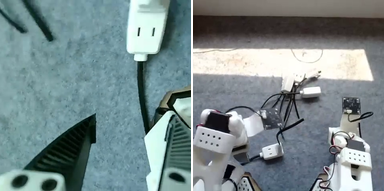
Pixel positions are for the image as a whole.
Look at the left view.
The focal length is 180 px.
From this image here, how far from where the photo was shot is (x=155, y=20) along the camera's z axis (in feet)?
0.436

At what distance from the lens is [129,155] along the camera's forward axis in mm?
218

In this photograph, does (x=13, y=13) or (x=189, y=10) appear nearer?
(x=189, y=10)

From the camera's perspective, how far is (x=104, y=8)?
0.158 meters

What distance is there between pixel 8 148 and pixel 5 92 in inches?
3.11

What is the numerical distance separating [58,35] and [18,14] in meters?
0.040

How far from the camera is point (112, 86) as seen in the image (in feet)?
0.607

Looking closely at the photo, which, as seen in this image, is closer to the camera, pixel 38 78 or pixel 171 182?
pixel 171 182

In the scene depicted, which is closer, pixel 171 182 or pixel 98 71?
pixel 171 182

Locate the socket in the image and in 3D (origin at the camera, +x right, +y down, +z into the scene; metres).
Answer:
(147, 28), at (0.040, -0.051, 0.136)

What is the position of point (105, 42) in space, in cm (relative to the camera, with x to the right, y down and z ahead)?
(1.0, -5.0, 16.9)

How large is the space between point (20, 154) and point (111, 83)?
0.153 meters

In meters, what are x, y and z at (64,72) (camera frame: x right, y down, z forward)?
(-0.031, -0.024, 0.185)

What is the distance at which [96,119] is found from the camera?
0.203m

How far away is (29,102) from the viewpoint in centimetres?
20.4

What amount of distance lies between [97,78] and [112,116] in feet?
0.154

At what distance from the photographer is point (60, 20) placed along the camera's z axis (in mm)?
167

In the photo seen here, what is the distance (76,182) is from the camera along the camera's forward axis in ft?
0.292
